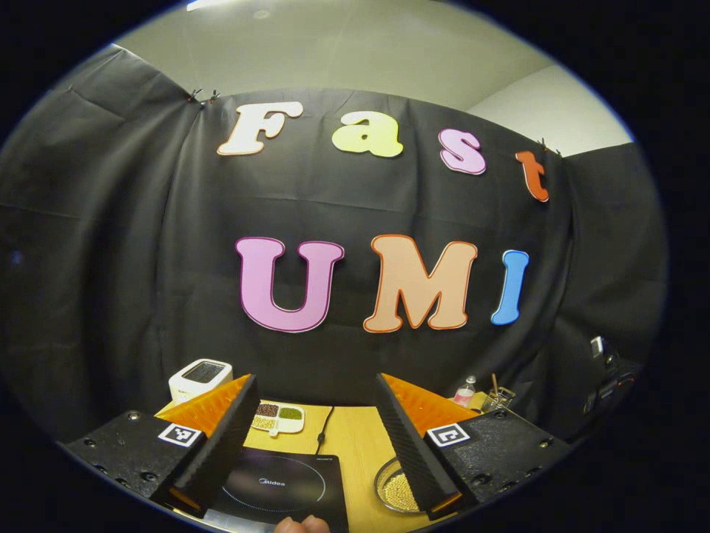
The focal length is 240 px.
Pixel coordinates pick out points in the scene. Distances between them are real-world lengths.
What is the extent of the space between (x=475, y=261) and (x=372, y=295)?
1.137ft

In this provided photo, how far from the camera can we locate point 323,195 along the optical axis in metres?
0.635

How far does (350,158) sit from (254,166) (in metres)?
0.298

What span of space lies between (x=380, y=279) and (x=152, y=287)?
689mm

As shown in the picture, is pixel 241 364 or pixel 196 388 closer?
pixel 196 388

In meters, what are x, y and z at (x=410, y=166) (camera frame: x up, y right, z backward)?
(0.350, 0.184, -0.664)

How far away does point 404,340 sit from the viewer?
655 millimetres

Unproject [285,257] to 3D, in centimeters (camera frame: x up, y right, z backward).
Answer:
(2.7, -18.6, -62.0)

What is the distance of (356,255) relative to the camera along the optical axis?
63.4cm

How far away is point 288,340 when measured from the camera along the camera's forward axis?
617mm

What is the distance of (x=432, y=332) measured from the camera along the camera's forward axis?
26.14 inches

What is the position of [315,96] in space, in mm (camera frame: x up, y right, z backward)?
(742, -115, -677)

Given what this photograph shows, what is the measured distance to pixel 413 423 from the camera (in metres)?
0.084

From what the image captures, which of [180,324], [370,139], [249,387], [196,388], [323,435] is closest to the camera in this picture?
[249,387]

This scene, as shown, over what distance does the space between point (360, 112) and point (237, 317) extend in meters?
0.877

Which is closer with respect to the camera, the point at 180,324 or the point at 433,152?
the point at 180,324

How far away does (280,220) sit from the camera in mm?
622

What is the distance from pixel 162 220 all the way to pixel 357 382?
0.855 m

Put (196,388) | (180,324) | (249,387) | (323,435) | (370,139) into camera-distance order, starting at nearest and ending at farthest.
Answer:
(249,387) < (196,388) < (323,435) < (180,324) < (370,139)

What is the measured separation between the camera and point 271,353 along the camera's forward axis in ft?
2.008

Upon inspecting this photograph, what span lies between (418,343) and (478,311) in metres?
0.227

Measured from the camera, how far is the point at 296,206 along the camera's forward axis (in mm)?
628

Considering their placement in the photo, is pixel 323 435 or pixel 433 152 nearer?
pixel 323 435
